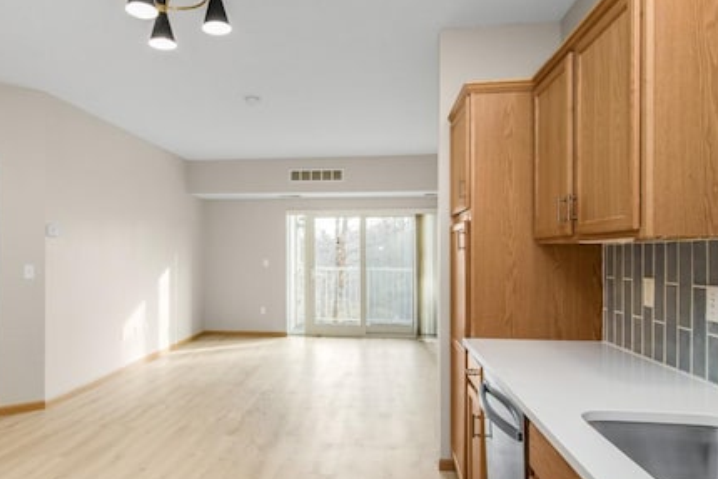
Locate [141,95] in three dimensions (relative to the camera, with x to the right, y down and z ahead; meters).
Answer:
(-1.86, -1.22, 4.11)

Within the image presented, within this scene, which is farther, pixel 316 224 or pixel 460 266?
pixel 316 224

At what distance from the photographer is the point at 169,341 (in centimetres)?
627

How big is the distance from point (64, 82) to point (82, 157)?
0.87 meters

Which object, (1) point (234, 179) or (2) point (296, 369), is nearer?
(2) point (296, 369)

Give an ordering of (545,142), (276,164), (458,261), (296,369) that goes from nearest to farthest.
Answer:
(545,142), (458,261), (296,369), (276,164)

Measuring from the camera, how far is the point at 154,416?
369cm

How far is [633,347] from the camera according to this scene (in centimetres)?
213

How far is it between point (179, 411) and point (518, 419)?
10.4 feet

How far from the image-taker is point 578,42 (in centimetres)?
190

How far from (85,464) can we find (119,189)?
3.09 metres

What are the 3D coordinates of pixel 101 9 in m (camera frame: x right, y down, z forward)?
(-1.43, -1.27, 2.68)

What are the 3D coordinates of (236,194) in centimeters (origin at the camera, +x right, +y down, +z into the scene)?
(-180, -65, 706)

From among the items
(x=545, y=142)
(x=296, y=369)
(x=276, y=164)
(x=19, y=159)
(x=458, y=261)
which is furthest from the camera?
(x=276, y=164)

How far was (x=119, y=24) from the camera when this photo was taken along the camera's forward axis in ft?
9.38

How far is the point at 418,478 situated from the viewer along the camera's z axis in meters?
2.79

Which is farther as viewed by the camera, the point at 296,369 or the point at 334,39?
the point at 296,369

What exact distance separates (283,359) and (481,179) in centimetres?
418

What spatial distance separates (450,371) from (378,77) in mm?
2274

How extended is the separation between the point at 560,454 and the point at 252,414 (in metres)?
3.10

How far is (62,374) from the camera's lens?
158 inches

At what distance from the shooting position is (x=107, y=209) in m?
4.81

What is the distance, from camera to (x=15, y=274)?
12.1ft
